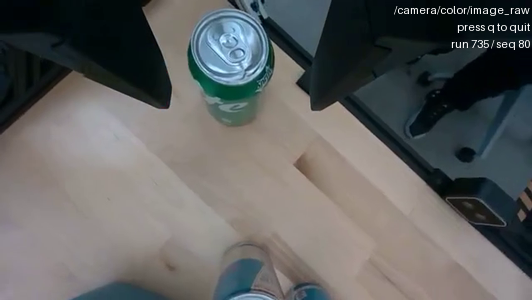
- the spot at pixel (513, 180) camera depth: 111.2 centimetres
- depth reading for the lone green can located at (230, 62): 18.1 centimetres
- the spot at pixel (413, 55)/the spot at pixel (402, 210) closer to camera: the spot at pixel (413, 55)
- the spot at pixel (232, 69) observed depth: 18.0 centimetres
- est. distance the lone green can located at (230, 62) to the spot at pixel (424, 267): 29.9 centimetres
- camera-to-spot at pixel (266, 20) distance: 31.8 centimetres
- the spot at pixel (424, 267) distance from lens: 29.7 centimetres
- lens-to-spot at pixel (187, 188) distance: 28.8 centimetres
